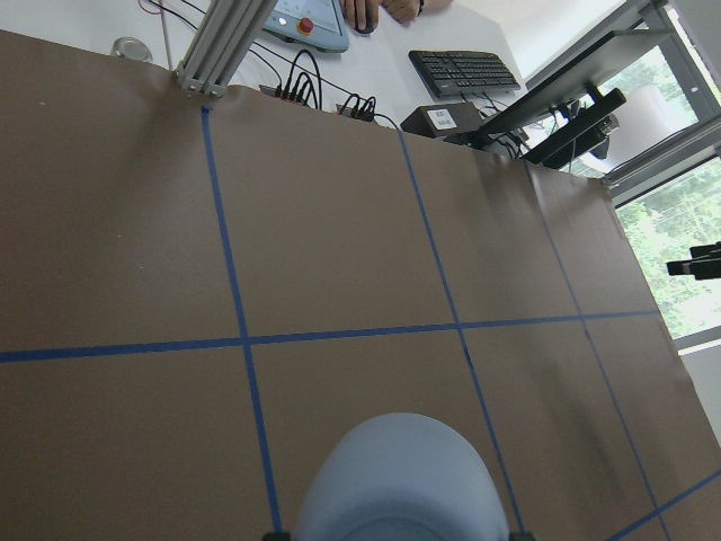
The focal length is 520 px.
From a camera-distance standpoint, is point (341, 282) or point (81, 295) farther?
point (341, 282)

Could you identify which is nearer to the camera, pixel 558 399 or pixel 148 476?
pixel 148 476

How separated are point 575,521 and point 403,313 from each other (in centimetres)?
45.5

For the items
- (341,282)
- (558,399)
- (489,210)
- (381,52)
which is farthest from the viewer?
(381,52)

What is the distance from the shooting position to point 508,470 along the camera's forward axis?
2.707 feet

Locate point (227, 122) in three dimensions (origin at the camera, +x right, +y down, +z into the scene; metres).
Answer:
(-0.194, -0.218, 0.759)

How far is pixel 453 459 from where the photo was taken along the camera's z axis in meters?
0.182

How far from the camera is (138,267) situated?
0.597m

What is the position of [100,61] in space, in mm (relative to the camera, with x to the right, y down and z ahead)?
(-335, -272, 672)

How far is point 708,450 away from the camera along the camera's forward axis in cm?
123.4

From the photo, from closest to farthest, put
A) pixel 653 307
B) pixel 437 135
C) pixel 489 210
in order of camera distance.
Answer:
pixel 489 210, pixel 437 135, pixel 653 307

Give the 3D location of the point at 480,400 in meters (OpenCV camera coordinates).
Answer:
(0.194, 0.207, 0.847)

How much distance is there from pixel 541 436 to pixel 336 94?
0.763m

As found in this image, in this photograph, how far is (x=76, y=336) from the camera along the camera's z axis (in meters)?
0.533

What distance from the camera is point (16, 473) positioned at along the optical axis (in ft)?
1.514

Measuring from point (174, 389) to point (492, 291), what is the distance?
0.621 m

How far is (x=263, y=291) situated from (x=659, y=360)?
1060 mm

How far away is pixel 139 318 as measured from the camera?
1.890ft

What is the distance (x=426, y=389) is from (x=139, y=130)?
21.14 inches

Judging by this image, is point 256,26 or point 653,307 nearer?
point 256,26

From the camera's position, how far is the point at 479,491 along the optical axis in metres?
0.173

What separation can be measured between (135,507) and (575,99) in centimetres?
121.9

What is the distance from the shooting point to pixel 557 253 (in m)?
1.187
